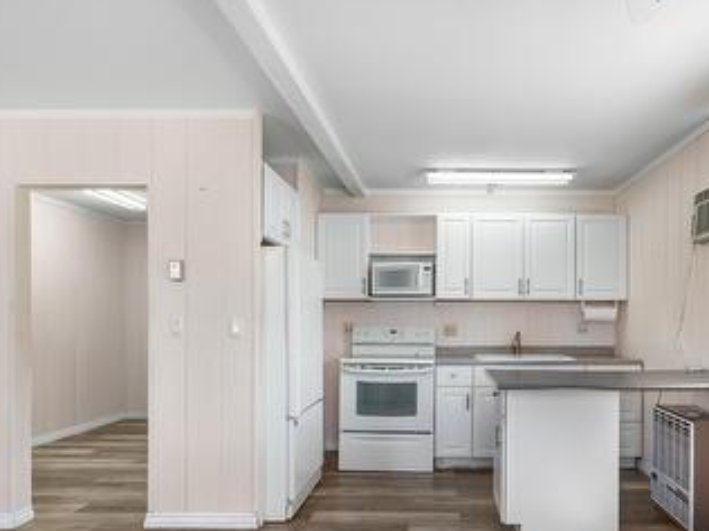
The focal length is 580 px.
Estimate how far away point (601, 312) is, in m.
5.246
